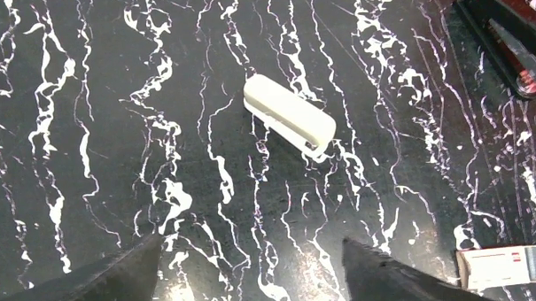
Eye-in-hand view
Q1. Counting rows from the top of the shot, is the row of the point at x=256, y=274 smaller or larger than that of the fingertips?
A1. Larger

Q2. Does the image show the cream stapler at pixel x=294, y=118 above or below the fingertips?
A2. Above

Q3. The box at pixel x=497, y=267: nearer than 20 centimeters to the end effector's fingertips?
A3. No

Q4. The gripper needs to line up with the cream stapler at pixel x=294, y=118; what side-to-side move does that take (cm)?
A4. 4 to the right

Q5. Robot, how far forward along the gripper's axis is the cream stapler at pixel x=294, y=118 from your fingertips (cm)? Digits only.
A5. 19

